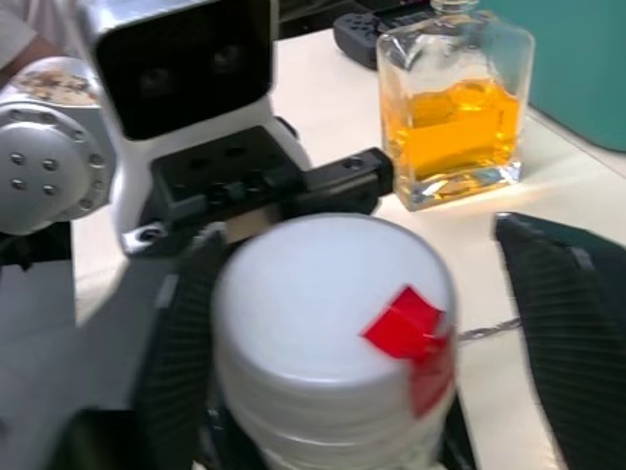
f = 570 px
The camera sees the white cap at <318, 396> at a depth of 8.1 cm.
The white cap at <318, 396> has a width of 3.7 cm.
